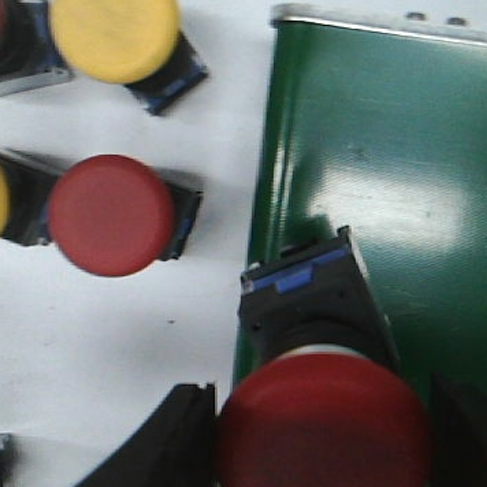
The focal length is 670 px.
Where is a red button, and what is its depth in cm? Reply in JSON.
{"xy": [323, 461], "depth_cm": 11.1}
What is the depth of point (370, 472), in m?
0.112
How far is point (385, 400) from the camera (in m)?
0.110
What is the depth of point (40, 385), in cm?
29.5
